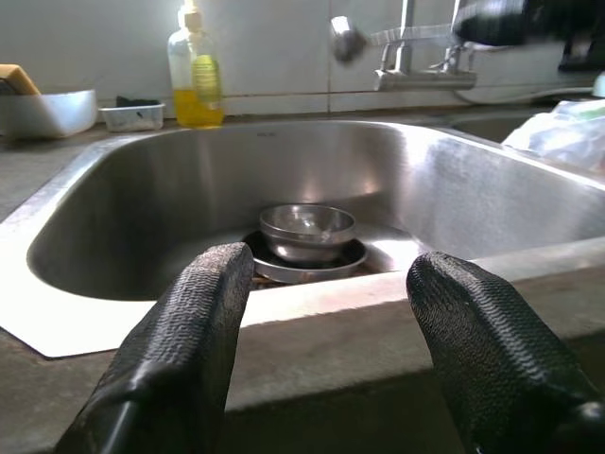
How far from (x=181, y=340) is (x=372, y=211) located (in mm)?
582

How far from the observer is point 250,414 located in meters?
0.12

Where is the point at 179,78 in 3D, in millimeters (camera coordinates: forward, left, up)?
(527, 172, 204)

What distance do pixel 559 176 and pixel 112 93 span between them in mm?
581

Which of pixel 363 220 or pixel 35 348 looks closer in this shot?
pixel 35 348

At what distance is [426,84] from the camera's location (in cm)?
56.4

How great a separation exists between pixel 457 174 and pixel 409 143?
0.10 metres

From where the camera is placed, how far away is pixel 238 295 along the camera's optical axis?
8.9 centimetres

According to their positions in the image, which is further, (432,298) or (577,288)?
(577,288)

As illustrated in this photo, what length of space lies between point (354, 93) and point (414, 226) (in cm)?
25.3

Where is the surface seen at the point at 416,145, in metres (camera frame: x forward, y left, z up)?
(0.548, -0.160, 0.116)

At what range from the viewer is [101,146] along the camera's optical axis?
1.478 feet

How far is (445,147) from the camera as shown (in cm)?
50.5

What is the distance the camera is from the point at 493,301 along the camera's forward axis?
0.07 meters

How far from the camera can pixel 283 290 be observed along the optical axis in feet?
0.57

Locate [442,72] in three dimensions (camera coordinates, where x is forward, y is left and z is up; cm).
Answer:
(56.1, -20.3, 22.6)

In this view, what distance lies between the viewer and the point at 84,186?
1.107 feet

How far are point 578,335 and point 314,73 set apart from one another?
22.35 inches

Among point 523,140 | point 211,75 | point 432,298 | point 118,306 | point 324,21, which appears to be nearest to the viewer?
point 432,298

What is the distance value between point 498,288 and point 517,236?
1.270 ft

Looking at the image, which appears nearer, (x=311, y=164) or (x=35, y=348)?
(x=35, y=348)

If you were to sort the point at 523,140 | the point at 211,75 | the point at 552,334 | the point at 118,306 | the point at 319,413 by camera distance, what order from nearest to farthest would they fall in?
the point at 552,334
the point at 319,413
the point at 118,306
the point at 523,140
the point at 211,75

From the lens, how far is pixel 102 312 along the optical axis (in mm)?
160
